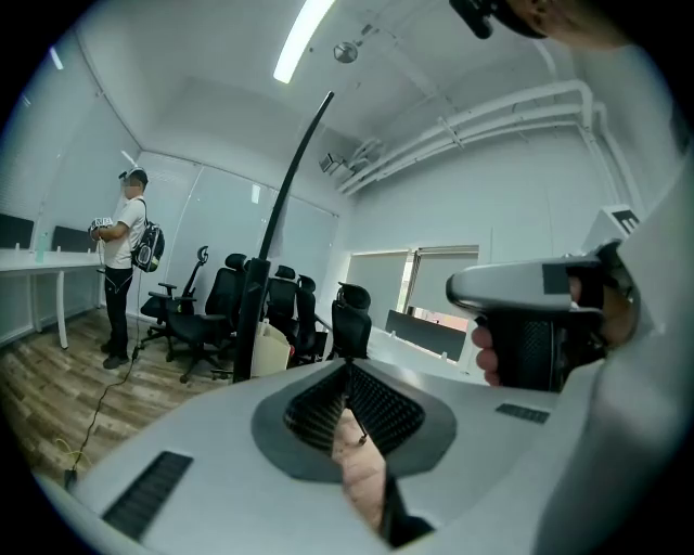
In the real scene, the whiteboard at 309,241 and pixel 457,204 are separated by 2.12 metres, point to point.
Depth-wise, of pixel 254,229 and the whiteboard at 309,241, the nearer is pixel 254,229.
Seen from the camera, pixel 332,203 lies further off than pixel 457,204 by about 1.34 metres.
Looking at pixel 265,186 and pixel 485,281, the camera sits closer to pixel 485,281.
